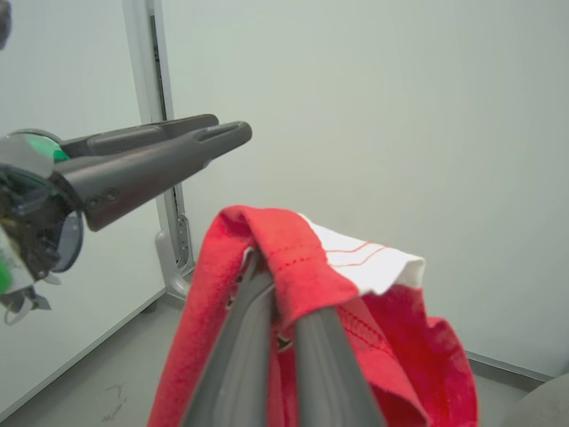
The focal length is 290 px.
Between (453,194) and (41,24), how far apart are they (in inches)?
29.26

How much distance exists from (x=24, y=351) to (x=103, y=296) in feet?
0.533

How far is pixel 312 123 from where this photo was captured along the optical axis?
1.962 feet

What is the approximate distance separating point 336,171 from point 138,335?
655 mm

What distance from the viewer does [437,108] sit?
0.503 m

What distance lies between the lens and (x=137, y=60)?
58.1 cm

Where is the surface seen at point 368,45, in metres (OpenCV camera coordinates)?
(0.146, -0.291, 0.505)

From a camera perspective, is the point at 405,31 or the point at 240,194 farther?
the point at 240,194

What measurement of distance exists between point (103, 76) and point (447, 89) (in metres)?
0.612

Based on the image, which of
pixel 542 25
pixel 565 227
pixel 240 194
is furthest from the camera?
pixel 240 194

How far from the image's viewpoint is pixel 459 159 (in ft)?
1.701

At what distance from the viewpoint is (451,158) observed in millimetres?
523

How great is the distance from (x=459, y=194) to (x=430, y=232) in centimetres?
9.1

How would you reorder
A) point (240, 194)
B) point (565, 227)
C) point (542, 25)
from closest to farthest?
point (542, 25), point (565, 227), point (240, 194)

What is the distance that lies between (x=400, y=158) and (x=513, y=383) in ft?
1.885

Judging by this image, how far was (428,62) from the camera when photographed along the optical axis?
48.2cm

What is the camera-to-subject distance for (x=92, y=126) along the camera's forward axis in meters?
0.519

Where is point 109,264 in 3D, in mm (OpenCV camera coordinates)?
(-383, 112, 616)

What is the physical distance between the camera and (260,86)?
609mm

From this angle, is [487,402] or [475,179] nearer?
[475,179]

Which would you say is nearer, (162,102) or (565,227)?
(565,227)

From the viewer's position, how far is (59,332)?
540 mm

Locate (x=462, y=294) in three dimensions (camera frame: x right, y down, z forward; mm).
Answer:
(363, 165, 603)
